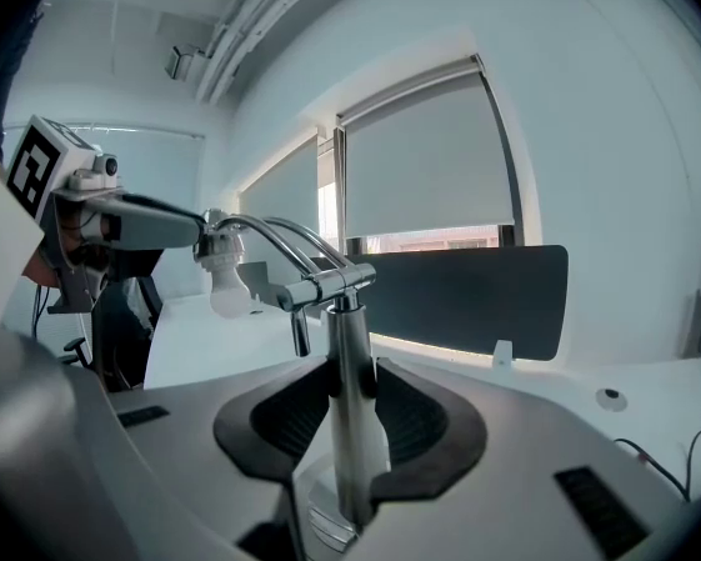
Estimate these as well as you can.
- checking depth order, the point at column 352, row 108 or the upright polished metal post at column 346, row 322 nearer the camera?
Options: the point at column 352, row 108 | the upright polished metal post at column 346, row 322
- the upright polished metal post at column 346, row 322
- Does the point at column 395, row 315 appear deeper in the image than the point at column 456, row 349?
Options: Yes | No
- Yes
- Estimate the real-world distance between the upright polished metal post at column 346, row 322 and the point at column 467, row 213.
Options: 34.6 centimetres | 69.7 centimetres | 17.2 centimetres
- 69.7 centimetres
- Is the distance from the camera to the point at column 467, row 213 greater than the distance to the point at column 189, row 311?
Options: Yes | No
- No
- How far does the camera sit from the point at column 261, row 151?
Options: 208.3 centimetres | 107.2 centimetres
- 107.2 centimetres
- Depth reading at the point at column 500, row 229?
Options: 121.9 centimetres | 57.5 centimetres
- 57.5 centimetres
